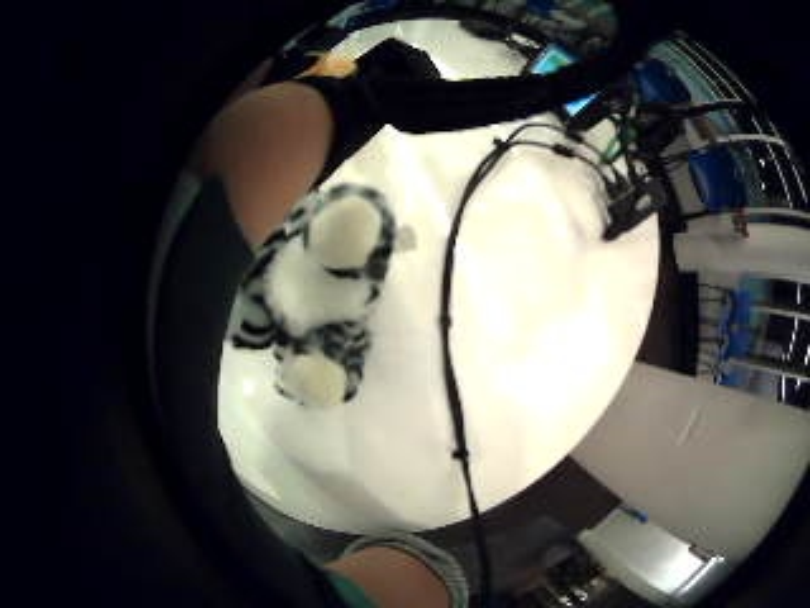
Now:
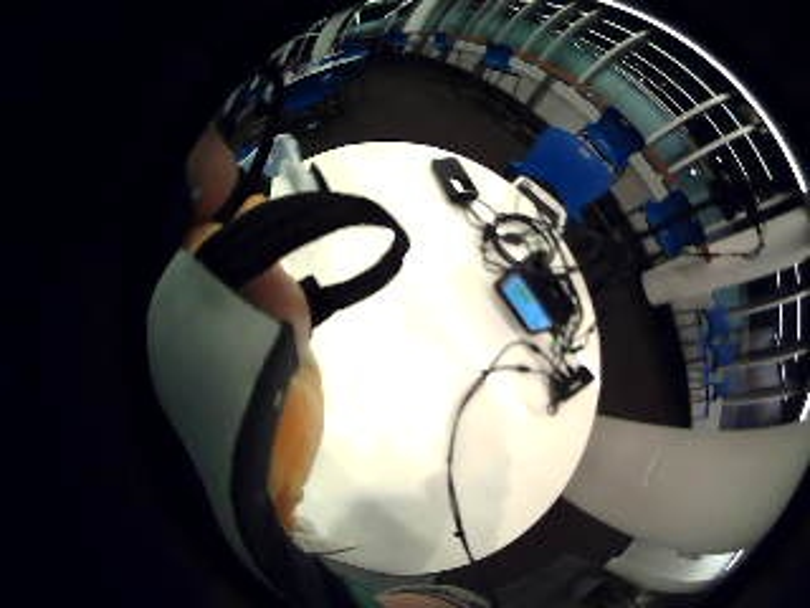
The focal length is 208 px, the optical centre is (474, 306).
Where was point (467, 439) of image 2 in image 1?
[464, 219]
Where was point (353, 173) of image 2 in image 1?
out of view
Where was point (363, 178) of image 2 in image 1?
out of view
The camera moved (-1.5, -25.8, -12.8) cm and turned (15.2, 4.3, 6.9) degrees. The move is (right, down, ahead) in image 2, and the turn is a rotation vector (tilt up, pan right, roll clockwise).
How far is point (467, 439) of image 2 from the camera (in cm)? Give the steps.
Match in image 1: (464, 219)
Lens distortion: too large to triangulate
Depth by eye ≈ 31.4 cm
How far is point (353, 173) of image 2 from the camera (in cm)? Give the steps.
Match in image 1: out of view, so can't triangulate
Depth by eye ≈ 37.0 cm
